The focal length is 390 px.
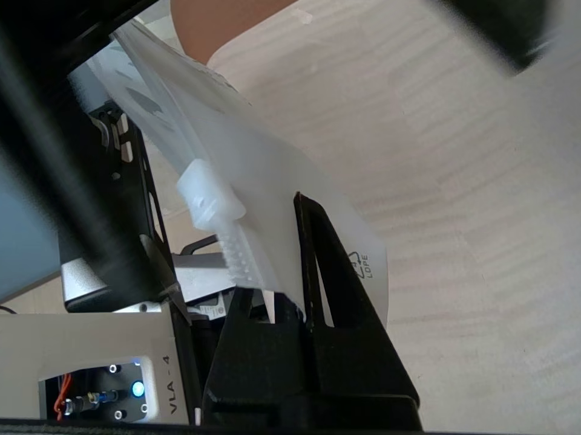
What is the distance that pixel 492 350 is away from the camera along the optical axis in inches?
7.49

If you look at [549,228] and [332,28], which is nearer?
[549,228]

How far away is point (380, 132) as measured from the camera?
0.794 ft

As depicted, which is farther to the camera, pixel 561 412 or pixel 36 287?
pixel 36 287

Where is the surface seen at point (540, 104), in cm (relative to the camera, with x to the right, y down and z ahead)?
(13.2, -6.0, 21.5)

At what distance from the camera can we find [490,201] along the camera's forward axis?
21.1cm

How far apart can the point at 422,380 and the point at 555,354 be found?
0.191 feet

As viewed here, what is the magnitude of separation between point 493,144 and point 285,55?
5.94 inches

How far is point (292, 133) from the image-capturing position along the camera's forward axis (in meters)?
0.264

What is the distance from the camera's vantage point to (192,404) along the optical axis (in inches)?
17.16

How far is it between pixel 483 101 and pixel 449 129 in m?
0.023

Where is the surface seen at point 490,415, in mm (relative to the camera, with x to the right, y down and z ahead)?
(90, 90, 182)

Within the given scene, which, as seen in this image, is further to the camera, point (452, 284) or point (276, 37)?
point (276, 37)

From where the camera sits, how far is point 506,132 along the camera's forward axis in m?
0.218

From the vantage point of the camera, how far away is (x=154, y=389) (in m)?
0.396

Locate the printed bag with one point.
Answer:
(365, 269)

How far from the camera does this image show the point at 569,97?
0.211 m

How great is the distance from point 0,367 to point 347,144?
275mm
